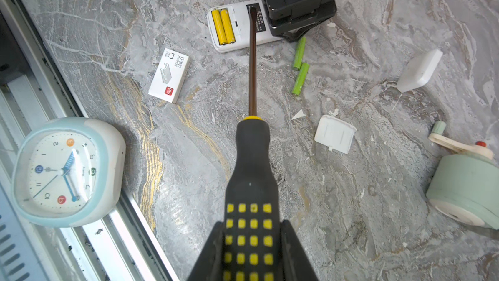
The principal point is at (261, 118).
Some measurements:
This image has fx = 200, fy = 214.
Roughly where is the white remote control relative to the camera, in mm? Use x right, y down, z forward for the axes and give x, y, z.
(-8, -108, 252)
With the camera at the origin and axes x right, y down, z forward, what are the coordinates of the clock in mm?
(-187, 49, 200)
